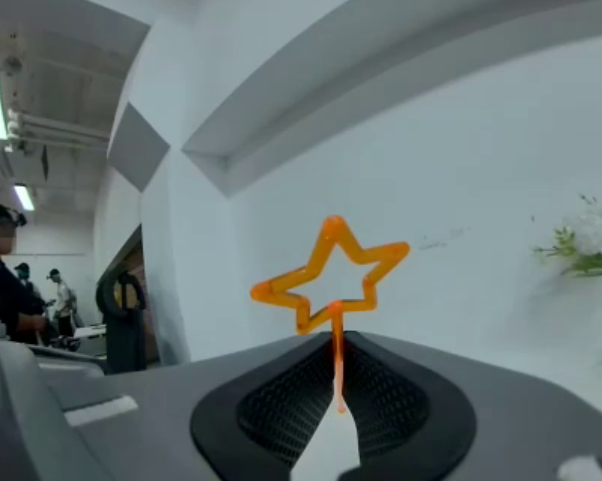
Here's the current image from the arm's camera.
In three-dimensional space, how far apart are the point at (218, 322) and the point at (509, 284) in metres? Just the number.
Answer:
0.696
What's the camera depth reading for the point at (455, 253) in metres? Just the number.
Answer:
0.333
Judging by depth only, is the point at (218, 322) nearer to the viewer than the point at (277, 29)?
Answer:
no
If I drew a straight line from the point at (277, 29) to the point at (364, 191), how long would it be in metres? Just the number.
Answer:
0.408
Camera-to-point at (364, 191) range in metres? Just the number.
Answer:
0.440
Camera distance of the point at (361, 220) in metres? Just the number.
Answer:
0.447
